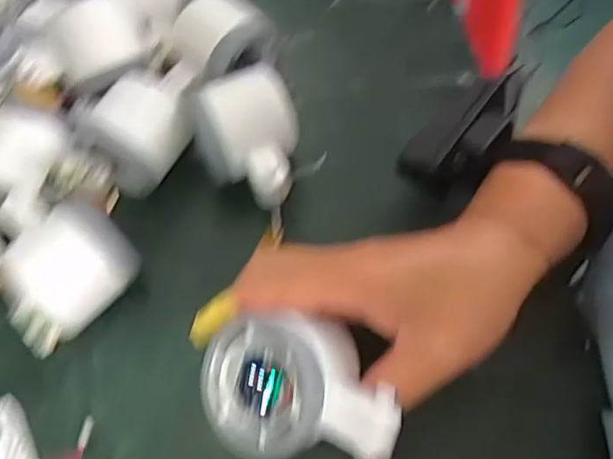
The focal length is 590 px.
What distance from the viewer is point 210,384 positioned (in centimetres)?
27.0

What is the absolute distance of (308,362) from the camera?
25.5cm

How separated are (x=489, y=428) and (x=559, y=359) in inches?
2.03

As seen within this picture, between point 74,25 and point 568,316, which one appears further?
point 74,25

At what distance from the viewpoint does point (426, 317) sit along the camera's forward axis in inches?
10.39

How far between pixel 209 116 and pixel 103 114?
0.062 m

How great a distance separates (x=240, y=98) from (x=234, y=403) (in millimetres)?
171

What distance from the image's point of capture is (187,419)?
308 mm

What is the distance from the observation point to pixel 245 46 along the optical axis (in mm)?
363

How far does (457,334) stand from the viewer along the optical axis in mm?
265

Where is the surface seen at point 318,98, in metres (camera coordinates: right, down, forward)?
(0.007, -0.087, 0.388)

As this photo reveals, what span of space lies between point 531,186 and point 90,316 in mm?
237

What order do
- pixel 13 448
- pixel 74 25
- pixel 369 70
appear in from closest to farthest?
pixel 13 448, pixel 74 25, pixel 369 70

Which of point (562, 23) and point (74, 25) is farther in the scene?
point (562, 23)

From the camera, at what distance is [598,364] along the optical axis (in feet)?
1.030

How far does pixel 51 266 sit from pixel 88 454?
9.9 centimetres

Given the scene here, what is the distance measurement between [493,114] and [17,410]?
302mm

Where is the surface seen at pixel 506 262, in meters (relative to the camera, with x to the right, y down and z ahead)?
(0.089, 0.014, 0.275)

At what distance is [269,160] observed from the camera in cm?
32.8

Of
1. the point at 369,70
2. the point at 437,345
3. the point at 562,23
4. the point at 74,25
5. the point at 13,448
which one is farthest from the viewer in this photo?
the point at 562,23

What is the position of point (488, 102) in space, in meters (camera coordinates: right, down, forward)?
(0.098, -0.070, 0.327)

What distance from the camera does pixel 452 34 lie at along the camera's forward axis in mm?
416

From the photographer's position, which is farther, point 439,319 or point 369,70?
point 369,70
